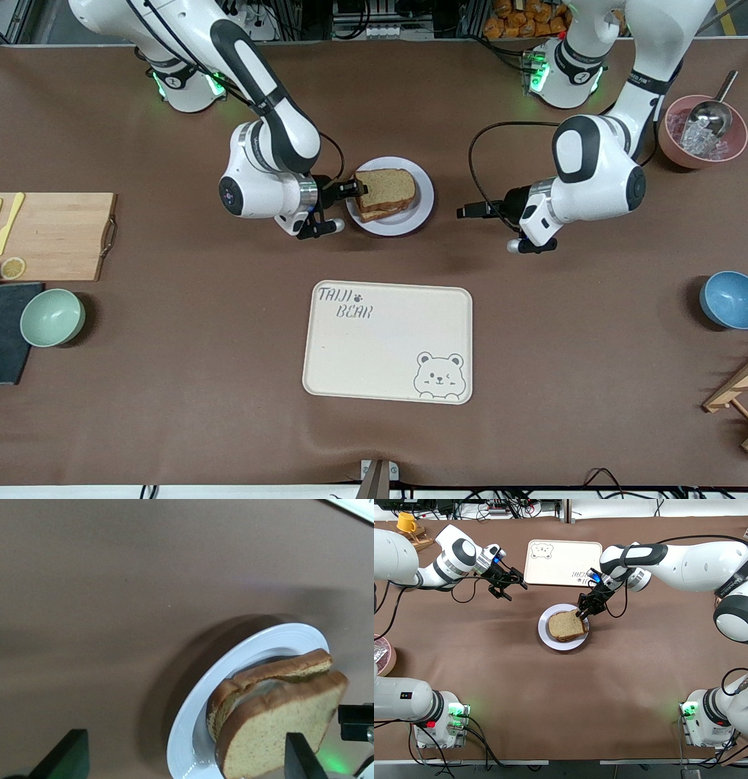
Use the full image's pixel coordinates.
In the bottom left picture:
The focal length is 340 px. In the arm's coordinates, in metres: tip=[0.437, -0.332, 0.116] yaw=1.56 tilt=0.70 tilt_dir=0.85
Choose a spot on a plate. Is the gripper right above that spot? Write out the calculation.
Plate: at (188, 751)
Going straight down, the gripper lands at: (106, 637)
Offset right in the picture ~ 0.052 m
Offset up in the picture ~ -0.140 m
Picture right, in the arm's axes = (cos(yaw), sin(yaw)) = (cos(1.56), sin(1.56)) = (0.011, 1.000)
Picture up, in the arm's axes = (-sin(yaw), cos(yaw)) = (-1.000, 0.011)
Move = offset right * picture right + offset up * picture up = 0.052 * (0.011, 1.000) + (-0.140) * (-1.000, 0.011) = (0.141, 0.050) m
Target = tip + move = (0.437, -0.332) + (0.141, 0.050) = (0.578, -0.282) m
Distance to move = sqrt(0.141**2 + 0.050**2) = 0.150 m
Lined up (within 0.02 m)? 0.150 >= 0.02, so no
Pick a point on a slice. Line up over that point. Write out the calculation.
Slice: at (275, 728)
Going straight down, the gripper lands at: (106, 637)
Offset right in the picture ~ 0.123 m
Offset up in the picture ~ -0.112 m
Picture right, in the arm's axes = (cos(yaw), sin(yaw)) = (cos(1.56), sin(1.56)) = (0.011, 1.000)
Picture up, in the arm's axes = (-sin(yaw), cos(yaw)) = (-1.000, 0.011)
Move = offset right * picture right + offset up * picture up = 0.123 * (0.011, 1.000) + (-0.112) * (-1.000, 0.011) = (0.113, 0.122) m
Target = tip + move = (0.437, -0.332) + (0.113, 0.122) = (0.550, -0.210) m
Distance to move = sqrt(0.113**2 + 0.122**2) = 0.166 m
Already lined up (within 0.02 m)? 0.166 >= 0.02, so no
